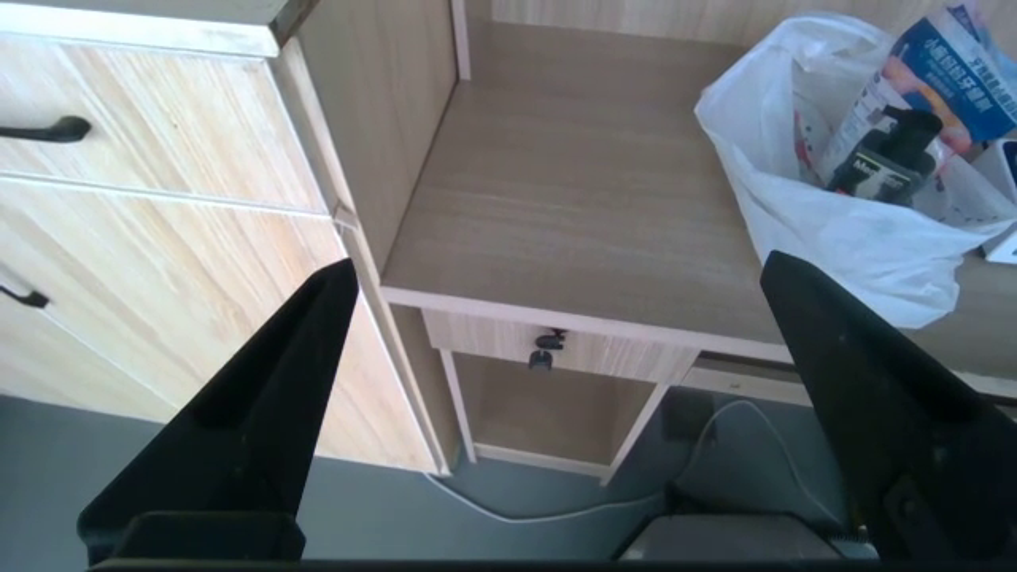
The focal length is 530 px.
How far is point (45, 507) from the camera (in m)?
1.045
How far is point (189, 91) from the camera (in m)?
0.317
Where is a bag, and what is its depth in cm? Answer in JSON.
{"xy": [887, 248], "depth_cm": 42.2}
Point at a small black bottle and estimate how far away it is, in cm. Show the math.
Location: (884, 172)
Opposite edges: (863, 137), (921, 184)
Size in pixels = √((921 - 863)² + (184 - 137)²) = 75 px
Physical size ≈ 6.1 cm
Depth = focal length · physical size / size in pixels = 530 · 6.1 / 75 = 43.1 cm
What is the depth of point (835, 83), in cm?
58.7
